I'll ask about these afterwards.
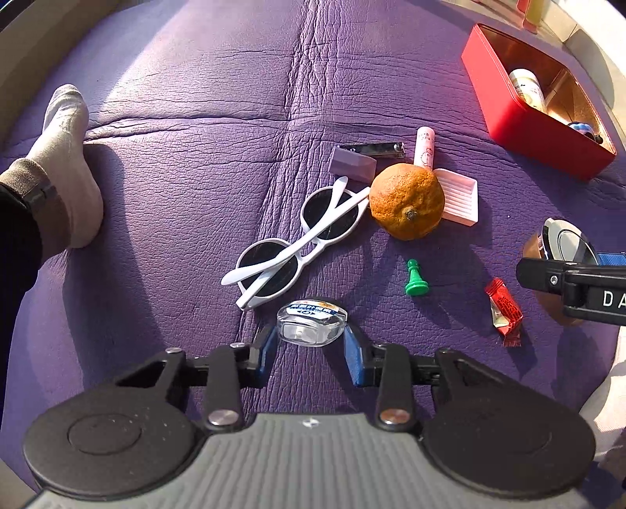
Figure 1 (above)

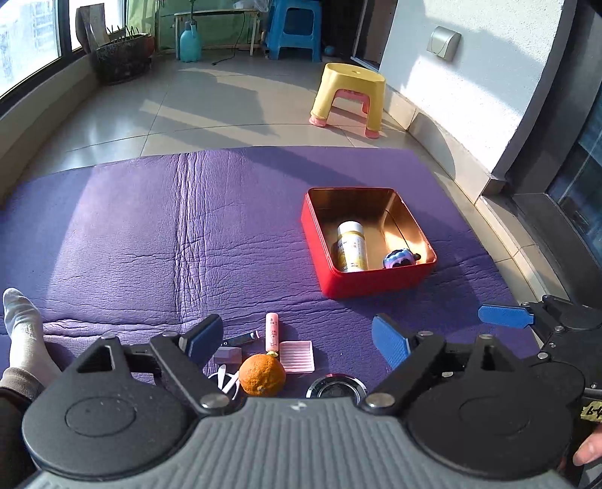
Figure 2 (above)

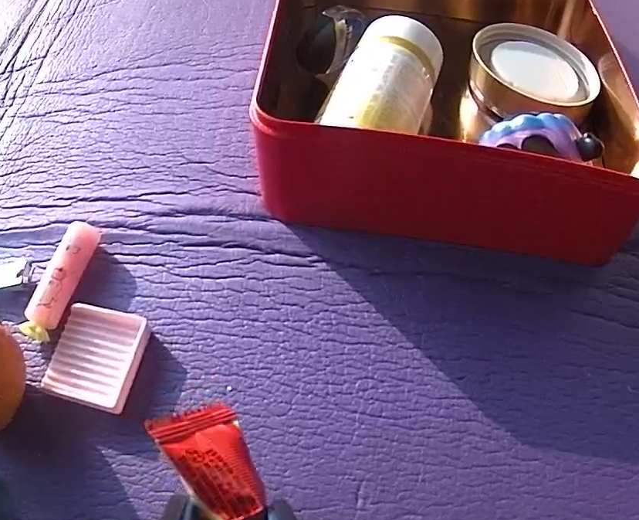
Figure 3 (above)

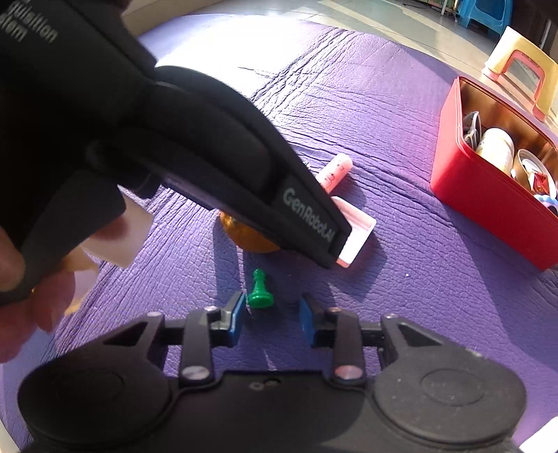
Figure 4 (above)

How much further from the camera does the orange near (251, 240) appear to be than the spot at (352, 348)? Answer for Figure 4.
8.8 cm.
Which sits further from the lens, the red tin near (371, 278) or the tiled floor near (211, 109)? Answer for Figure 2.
The tiled floor lies farther out.
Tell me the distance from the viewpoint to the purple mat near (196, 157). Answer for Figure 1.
24.4 cm, roughly.
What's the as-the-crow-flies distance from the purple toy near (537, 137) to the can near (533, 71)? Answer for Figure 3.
About 10.4 cm apart.
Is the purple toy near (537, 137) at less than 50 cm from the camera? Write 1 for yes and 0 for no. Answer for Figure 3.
1
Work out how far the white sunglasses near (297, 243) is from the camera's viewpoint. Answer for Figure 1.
19.2 cm, roughly.
